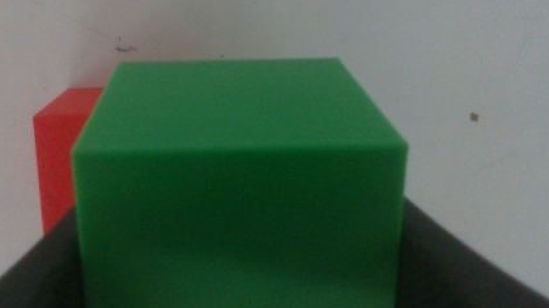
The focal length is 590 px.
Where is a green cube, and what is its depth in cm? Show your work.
Location: (239, 154)
Opposite edges: (76, 191), (401, 191)
Apparent size = 401 - 76 = 325 px
Real size ≈ 5.3 cm
Depth = focal length × real size / apparent size = 590 × 5.3 / 325 = 9.6 cm
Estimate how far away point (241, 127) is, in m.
0.10
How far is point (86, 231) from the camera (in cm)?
9.7
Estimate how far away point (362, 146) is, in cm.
9.3
